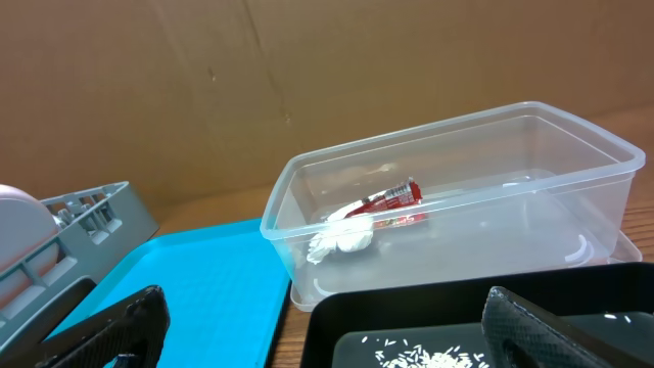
What is the current distance between the fingertips and the black tray @ (x=600, y=289)? -> Approximately 26.1 cm
